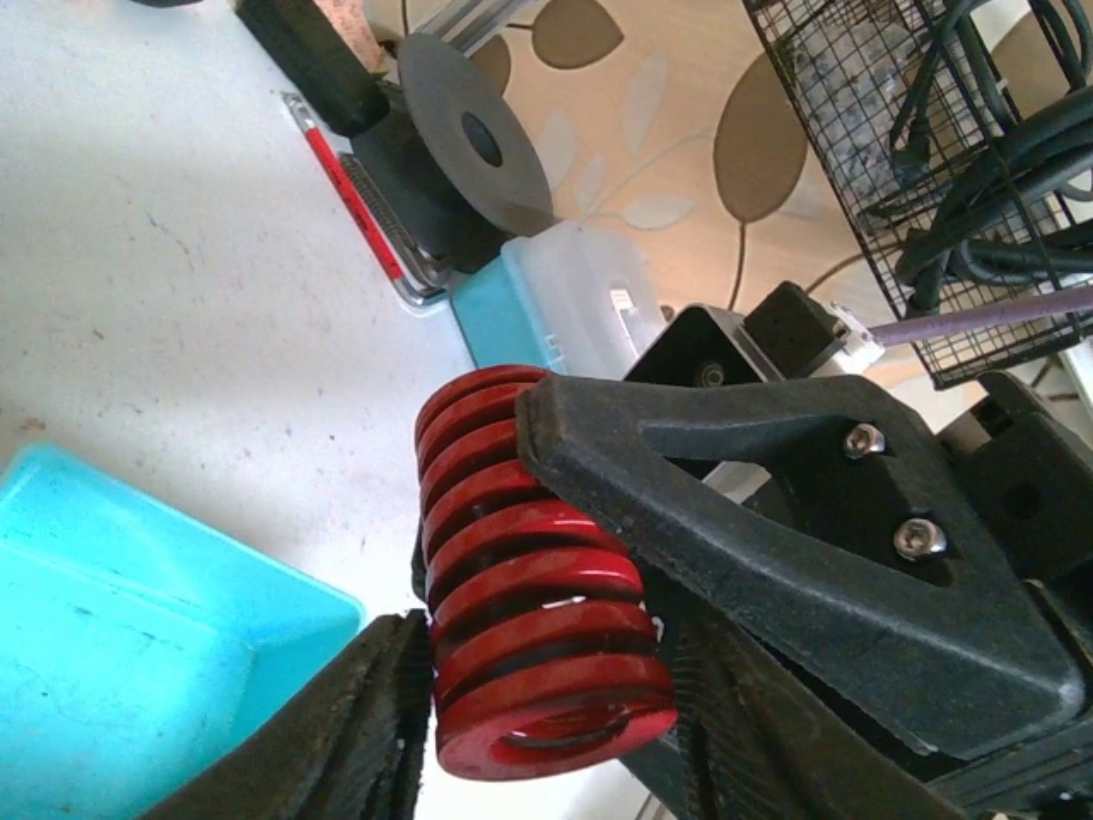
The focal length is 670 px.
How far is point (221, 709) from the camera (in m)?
0.30
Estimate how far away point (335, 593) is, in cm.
28.5
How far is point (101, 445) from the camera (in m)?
0.30
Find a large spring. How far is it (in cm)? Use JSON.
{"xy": [552, 684], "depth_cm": 7.5}
